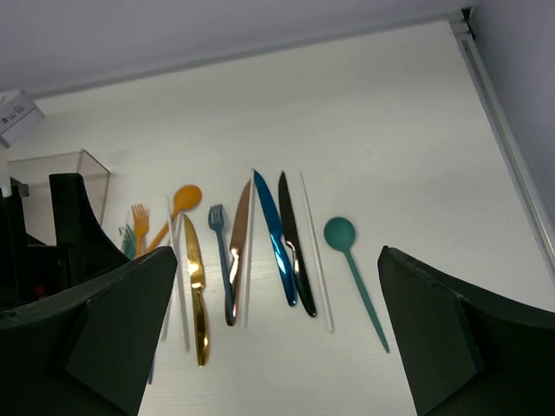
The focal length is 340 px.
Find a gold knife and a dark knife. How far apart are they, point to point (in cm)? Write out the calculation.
Gold knife: pixel (193, 250), depth ≈ 49.6 cm
Dark knife: pixel (286, 207), depth ≈ 49.7 cm
Offset in the image plane ≈ 14.8 cm
Depth offset = 49.7 - 49.6 = 0.1 cm
Straight-line distance = sqrt(offset in the image plane^2 + depth offset^2) = sqrt(14.8^2 + 0.1^2) = 14.8 cm
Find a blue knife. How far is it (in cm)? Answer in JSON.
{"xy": [266, 201], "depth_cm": 50.6}
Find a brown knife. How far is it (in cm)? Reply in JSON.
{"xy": [241, 216], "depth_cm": 50.4}
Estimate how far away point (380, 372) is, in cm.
39.3
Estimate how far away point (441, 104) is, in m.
0.523
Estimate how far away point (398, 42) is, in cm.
59.1
